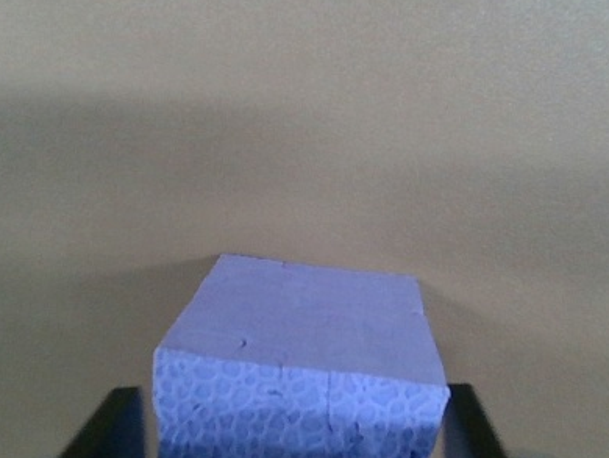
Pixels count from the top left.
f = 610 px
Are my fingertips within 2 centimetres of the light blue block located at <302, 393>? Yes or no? no
